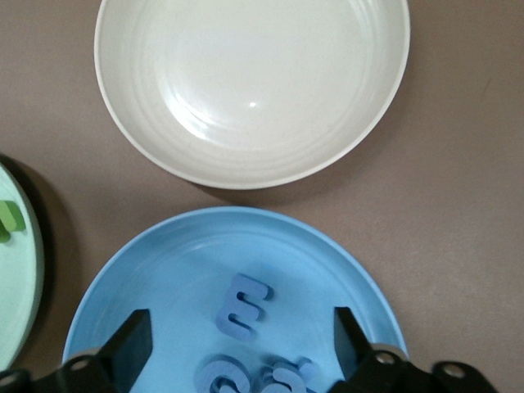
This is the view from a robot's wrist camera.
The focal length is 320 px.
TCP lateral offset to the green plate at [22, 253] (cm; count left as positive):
+14.9
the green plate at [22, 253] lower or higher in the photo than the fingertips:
higher
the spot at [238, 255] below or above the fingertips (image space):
above
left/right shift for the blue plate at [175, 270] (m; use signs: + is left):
+0.045
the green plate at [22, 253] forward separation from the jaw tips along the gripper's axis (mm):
49
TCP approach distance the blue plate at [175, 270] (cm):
4.0
